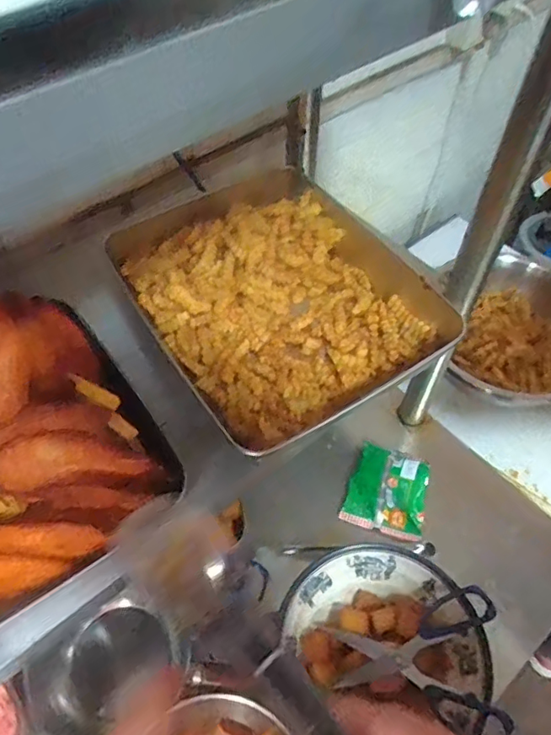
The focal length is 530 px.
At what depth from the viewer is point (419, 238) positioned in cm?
112.2

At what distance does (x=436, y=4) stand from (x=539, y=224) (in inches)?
39.96

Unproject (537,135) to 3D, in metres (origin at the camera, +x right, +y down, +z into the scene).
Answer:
(0.199, -0.176, 0.406)

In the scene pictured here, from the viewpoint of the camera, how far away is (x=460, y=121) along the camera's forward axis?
0.934 meters

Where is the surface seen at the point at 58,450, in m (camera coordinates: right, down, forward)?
(-0.160, 0.061, 0.394)

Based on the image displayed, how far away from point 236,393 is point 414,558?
28.5 centimetres

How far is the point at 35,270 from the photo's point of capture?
0.581m

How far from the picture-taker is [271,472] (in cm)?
72.8

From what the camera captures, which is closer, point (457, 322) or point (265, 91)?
point (265, 91)

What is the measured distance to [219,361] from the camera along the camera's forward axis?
50.1 cm

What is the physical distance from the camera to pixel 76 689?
0.552m

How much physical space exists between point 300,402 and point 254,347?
7.9cm

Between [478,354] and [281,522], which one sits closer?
[281,522]

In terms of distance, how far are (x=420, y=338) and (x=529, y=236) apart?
0.739 m

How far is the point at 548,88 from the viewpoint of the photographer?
377 mm

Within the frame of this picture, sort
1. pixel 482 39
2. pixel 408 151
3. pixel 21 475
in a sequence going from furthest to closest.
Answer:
pixel 408 151 → pixel 482 39 → pixel 21 475

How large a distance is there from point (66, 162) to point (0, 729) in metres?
0.575

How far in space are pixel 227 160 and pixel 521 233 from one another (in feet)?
2.311

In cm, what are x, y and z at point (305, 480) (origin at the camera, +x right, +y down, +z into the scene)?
(4.2, 15.9, 75.1)

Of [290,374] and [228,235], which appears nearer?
[290,374]

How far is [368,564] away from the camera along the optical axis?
60.3cm

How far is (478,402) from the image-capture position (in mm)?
850

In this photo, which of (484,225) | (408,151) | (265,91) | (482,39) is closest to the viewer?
(265,91)
